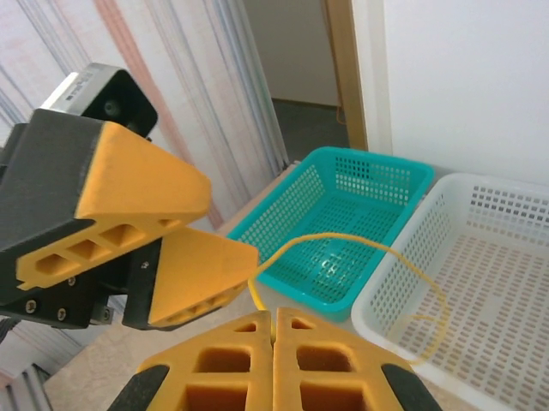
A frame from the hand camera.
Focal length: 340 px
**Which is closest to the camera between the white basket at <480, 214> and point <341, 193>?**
The white basket at <480, 214>.

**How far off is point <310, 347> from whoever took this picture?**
~7.2 cm.

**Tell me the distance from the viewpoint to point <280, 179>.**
~92.5 cm.

